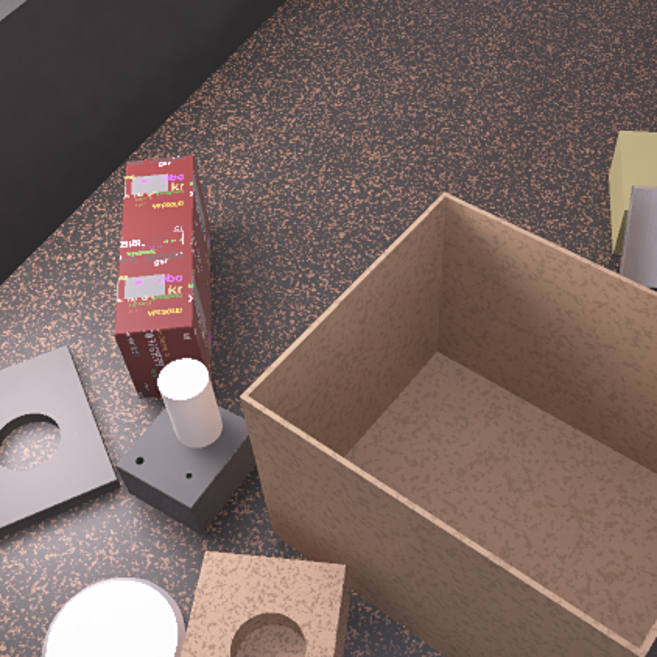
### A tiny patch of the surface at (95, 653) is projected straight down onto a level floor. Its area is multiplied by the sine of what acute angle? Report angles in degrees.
90°.

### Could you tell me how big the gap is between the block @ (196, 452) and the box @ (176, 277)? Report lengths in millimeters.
21 mm.

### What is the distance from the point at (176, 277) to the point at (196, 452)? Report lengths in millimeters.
129 mm.

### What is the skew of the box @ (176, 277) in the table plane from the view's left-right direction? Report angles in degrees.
85°.

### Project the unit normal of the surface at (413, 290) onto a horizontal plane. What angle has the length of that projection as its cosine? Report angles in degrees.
0°.

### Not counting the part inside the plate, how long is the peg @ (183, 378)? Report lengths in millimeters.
57 mm.

